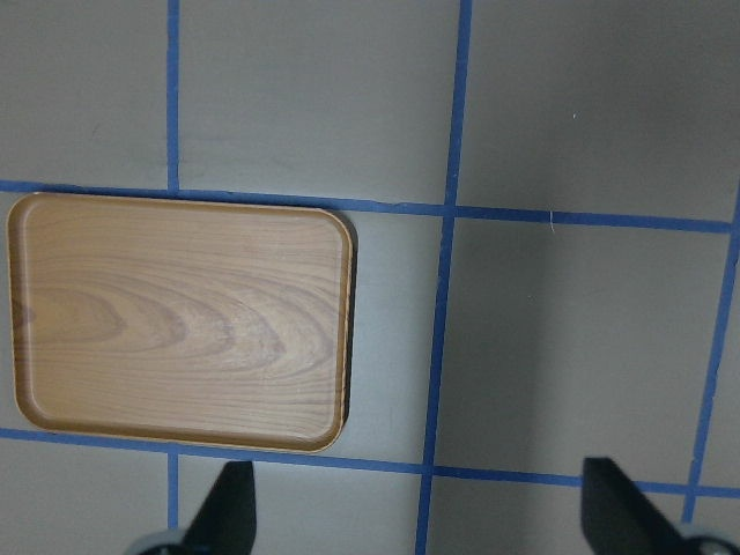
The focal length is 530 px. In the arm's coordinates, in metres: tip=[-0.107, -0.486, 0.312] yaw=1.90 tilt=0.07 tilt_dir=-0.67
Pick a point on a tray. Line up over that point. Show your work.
Tray: pixel (180, 320)
Going straight down, the gripper lands at: (409, 291)
Error right in the picture ~ -0.208 m
Error up in the picture ~ -0.028 m
Picture right, in the arm's axes = (cos(yaw), sin(yaw)) = (cos(1.90), sin(1.90)) = (-0.323, 0.946)
Picture up, in the arm's axes = (-sin(yaw), cos(yaw)) = (-0.946, -0.323)
Move = error right * picture right + error up * picture up = -0.208 * (-0.323, 0.946) + (-0.028) * (-0.946, -0.323) = (0.094, -0.188) m
Target = tip + move = (-0.107, -0.486) + (0.094, -0.188) = (-0.013, -0.674) m
Length of the move = sqrt(0.094**2 + (-0.188)**2) = 0.210 m
Lined up before moving (within 0.02 m)? 0.210 >= 0.02, so no
